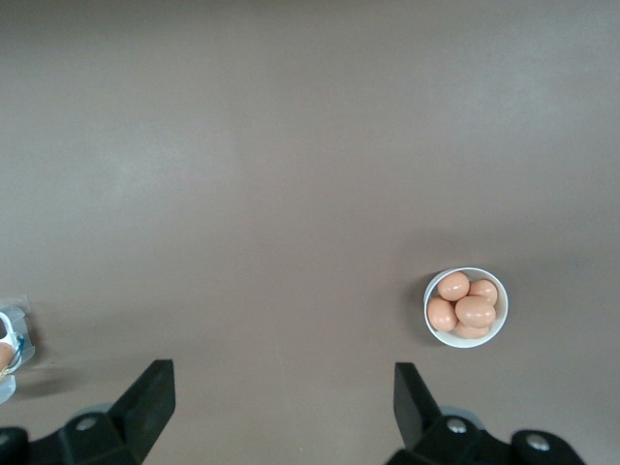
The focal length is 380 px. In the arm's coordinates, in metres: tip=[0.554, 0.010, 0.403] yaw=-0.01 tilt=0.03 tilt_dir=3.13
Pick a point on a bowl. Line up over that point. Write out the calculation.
Bowl: at (475, 273)
Spot straight below the gripper: (310, 242)
Error right in the picture ≈ 0.237 m
Error up in the picture ≈ -0.045 m
Picture right, in the arm's axes = (cos(yaw), sin(yaw)) = (cos(-0.01), sin(-0.01)) = (1.000, -0.010)
Picture up, in the arm's axes = (-sin(yaw), cos(yaw)) = (0.010, 1.000)
Move = error right × picture right + error up × picture up = 0.237 × (1.000, -0.010) + (-0.045) × (0.010, 1.000) = (0.237, -0.047) m
Goal = tip + move = (0.554, 0.010) + (0.237, -0.047) = (0.791, -0.037) m
Length of the move = √(0.237² + (-0.047)²) = 0.242 m
Lined up before moving (within 0.02 m)? 0.242 ≥ 0.02, so no
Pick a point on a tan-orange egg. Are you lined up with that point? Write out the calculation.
Tan-orange egg: at (452, 288)
Spot straight below the gripper: (310, 242)
Error right in the picture ≈ 0.198 m
Error up in the picture ≈ -0.060 m
Picture right, in the arm's axes = (cos(yaw), sin(yaw)) = (cos(-0.01), sin(-0.01)) = (1.000, -0.010)
Picture up, in the arm's axes = (-sin(yaw), cos(yaw)) = (0.010, 1.000)
Move = error right × picture right + error up × picture up = 0.198 × (1.000, -0.010) + (-0.060) × (0.010, 1.000) = (0.197, -0.062) m
Goal = tip + move = (0.554, 0.010) + (0.197, -0.062) = (0.751, -0.052) m
Length of the move = √(0.197² + (-0.062)²) = 0.207 m
Lined up (within 0.02 m)? 0.207 ≥ 0.02, so no
